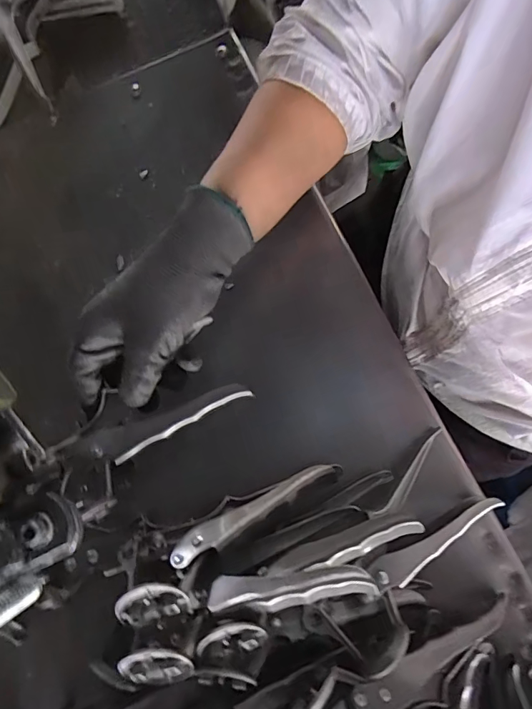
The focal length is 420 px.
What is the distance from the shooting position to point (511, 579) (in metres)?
0.335

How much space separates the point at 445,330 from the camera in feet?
1.180

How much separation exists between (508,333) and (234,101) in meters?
0.351

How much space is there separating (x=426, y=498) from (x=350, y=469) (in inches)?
2.53

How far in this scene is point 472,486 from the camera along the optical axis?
35.0cm

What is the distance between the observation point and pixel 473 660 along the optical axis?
0.298 metres

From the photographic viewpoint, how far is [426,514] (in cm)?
33.5

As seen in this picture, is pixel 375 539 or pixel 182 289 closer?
pixel 182 289

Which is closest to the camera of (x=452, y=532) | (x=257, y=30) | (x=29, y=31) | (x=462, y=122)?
(x=462, y=122)

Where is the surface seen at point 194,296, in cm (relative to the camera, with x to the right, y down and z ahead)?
(-4.6, -3.8, 27.0)

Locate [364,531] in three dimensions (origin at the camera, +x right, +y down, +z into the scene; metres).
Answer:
(0.069, 0.124, 0.295)

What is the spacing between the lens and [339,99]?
285 mm

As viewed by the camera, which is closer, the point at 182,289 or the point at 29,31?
the point at 182,289

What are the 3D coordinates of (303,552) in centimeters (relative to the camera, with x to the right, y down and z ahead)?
(2.7, 14.0, 29.7)

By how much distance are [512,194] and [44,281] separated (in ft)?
1.168

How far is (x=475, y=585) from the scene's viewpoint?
342 mm

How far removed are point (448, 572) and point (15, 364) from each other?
16.21 inches

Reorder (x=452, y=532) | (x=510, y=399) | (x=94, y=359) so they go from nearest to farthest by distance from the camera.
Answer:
(x=94, y=359) → (x=452, y=532) → (x=510, y=399)

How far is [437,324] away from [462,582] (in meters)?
0.216

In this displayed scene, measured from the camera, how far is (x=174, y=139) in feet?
1.330

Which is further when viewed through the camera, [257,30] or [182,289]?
[257,30]

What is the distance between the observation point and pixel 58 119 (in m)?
0.396

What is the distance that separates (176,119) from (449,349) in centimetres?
33.7
